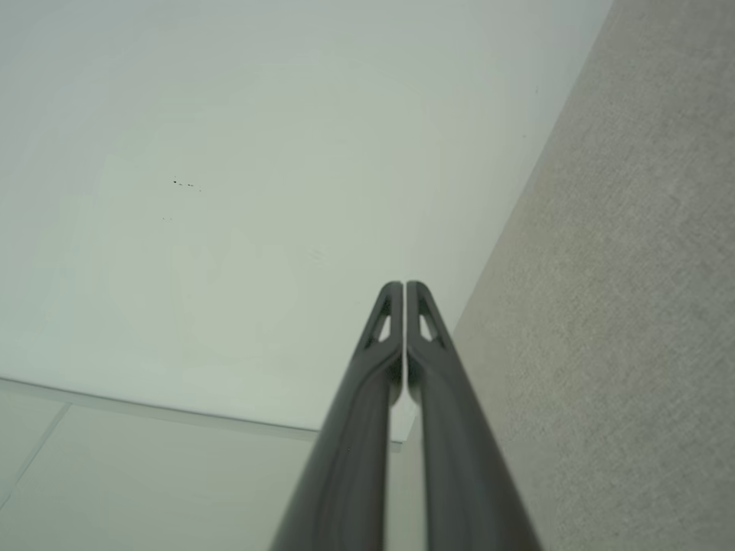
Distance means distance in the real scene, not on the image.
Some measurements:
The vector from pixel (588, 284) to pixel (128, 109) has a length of 72.4 centimeters.
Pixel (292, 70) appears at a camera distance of 55.9 centimeters.
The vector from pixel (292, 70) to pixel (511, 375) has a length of 51.6 centimeters.
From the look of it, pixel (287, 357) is 91.9 centimeters from the camera.
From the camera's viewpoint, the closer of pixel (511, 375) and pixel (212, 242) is pixel (511, 375).
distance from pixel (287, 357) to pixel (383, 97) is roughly 62.4 centimeters
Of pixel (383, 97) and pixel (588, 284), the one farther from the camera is pixel (383, 97).
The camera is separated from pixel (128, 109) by 63.5 centimeters.
